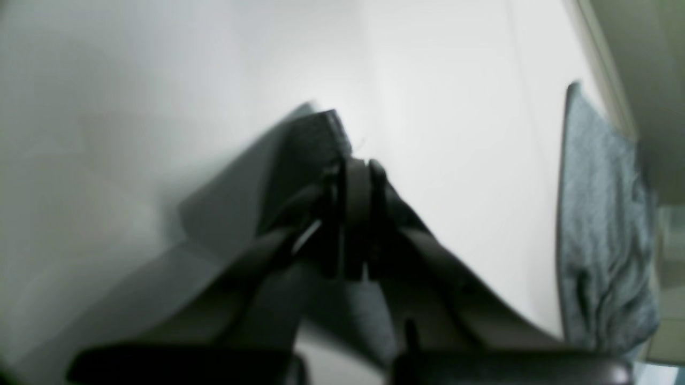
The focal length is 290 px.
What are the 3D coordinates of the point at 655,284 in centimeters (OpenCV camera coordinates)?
(64.9, 18.9, 60.2)

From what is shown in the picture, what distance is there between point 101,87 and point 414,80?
211 mm

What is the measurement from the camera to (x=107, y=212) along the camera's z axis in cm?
13.1

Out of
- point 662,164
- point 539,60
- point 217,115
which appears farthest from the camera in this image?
point 662,164

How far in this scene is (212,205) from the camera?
0.154 meters

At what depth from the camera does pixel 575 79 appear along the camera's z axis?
437mm

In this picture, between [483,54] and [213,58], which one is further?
[483,54]

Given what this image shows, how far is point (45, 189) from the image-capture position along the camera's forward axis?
0.121m

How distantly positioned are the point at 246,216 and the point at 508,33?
366mm

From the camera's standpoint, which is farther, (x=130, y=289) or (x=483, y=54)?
(x=483, y=54)

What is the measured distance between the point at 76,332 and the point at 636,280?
66.2 cm

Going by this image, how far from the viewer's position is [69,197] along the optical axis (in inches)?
4.91

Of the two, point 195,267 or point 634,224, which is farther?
point 634,224

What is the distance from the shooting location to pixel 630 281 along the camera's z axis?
0.446 metres

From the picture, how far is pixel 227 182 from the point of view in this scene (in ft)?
0.523

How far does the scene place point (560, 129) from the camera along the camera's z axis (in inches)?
15.41

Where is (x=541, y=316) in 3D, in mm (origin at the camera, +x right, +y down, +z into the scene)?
(217, 137, 325)

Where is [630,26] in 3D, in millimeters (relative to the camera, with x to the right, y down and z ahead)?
(493, -296, 495)

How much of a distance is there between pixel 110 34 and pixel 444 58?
24.9 cm

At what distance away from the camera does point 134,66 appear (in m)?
0.143

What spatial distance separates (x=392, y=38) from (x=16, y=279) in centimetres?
26.6

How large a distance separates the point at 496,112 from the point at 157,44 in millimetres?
304

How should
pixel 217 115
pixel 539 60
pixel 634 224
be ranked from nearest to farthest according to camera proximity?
pixel 217 115 < pixel 539 60 < pixel 634 224
